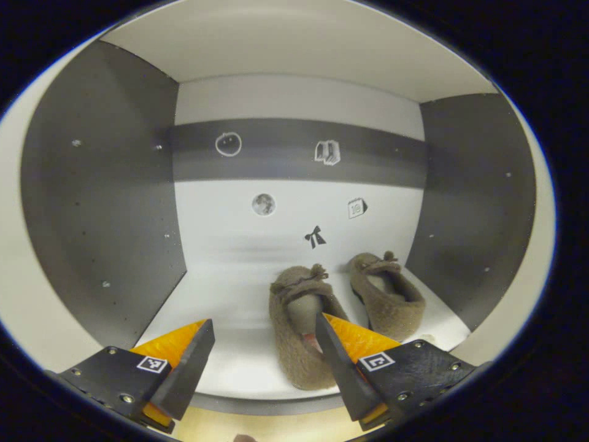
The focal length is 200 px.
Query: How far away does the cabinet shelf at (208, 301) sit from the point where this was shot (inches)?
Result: ~11.2 in
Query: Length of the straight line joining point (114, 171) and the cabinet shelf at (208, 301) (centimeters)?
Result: ~27.1 cm
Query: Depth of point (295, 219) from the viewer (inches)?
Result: ~14.4 in
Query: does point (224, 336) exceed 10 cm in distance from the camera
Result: yes
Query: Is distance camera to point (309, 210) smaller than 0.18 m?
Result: no
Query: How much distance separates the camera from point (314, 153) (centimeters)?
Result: ~33.2 cm
